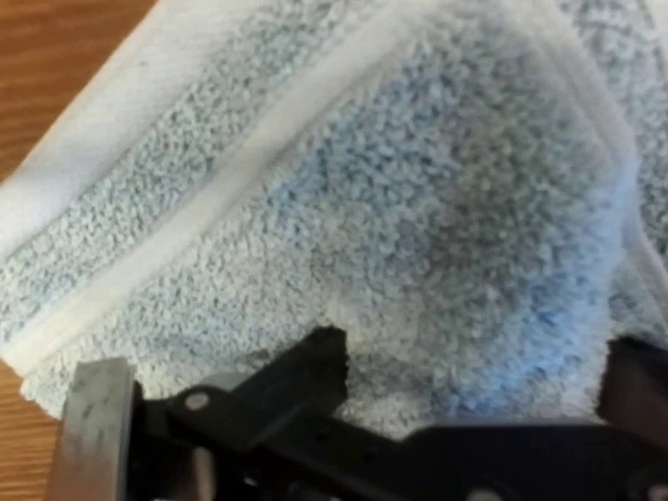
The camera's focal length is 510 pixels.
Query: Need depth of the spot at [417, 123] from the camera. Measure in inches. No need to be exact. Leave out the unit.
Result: 5
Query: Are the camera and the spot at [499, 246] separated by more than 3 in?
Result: Yes
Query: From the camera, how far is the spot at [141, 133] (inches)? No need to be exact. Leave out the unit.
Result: 5
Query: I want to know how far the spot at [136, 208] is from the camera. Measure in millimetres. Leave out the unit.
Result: 141
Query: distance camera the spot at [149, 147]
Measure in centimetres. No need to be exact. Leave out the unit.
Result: 13
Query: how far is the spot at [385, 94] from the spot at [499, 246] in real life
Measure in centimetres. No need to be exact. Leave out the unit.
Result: 5
